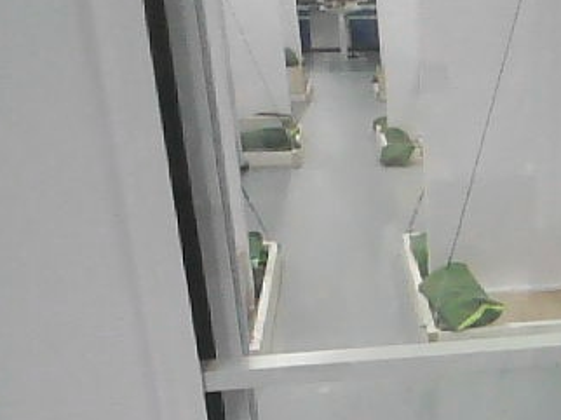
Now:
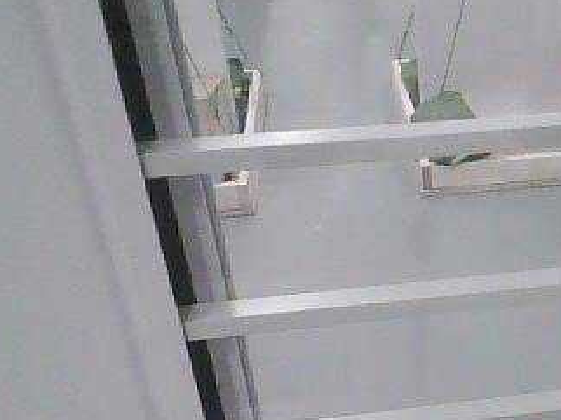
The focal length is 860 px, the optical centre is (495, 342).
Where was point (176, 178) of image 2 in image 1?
[229, 392]
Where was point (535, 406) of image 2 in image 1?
out of view
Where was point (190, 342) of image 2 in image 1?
out of view
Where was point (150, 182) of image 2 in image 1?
[208, 395]
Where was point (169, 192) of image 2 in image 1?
[222, 403]
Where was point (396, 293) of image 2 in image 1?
out of view
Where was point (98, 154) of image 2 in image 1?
[162, 368]
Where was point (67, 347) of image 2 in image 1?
out of view
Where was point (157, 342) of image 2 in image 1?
out of view
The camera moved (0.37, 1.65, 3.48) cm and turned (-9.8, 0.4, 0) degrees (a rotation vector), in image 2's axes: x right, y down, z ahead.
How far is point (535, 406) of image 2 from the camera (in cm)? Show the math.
Same point in image 1: out of view, so can't triangulate
Depth: about 38.5 cm
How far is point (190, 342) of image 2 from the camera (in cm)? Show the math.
Same point in image 1: out of view, so can't triangulate
Depth: about 33.8 cm
